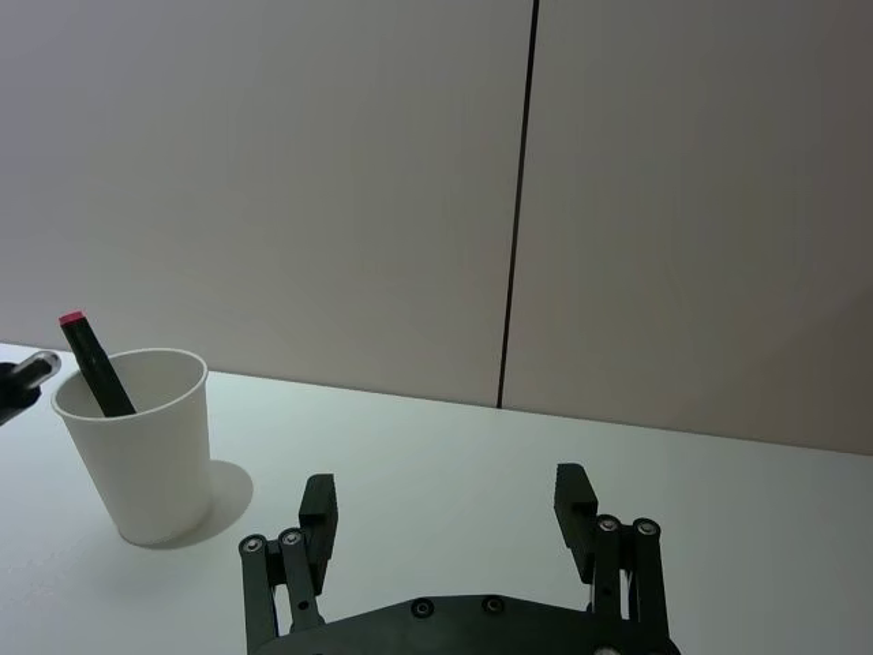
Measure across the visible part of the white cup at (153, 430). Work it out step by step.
True span ≈ 12.9 cm
Opposite edges: (113, 355), (200, 519)
Apparent span = √((200 − 113)² + (519 − 355)²) = 186 px
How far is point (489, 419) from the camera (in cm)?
50.9
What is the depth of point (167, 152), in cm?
47.9
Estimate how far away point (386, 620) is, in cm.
10.0
